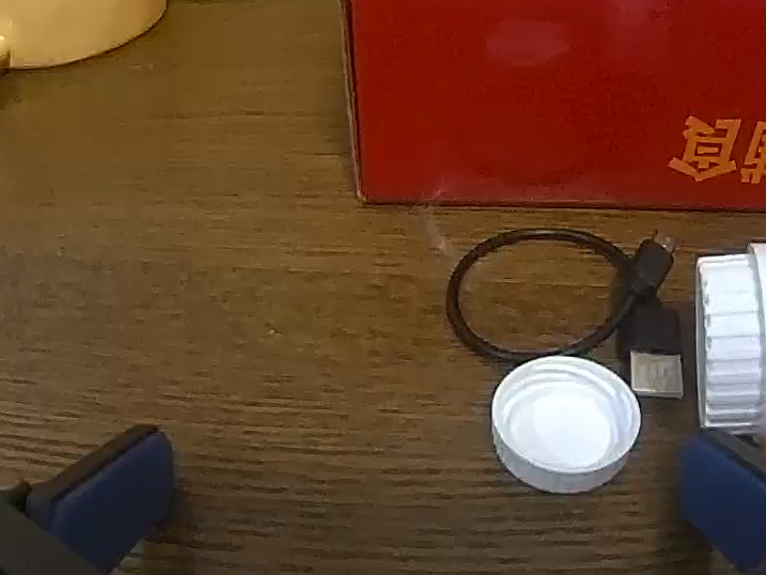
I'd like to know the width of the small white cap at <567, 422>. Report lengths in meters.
0.030
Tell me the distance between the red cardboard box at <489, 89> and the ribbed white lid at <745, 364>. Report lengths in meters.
0.097
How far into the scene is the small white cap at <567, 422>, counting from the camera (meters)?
0.155
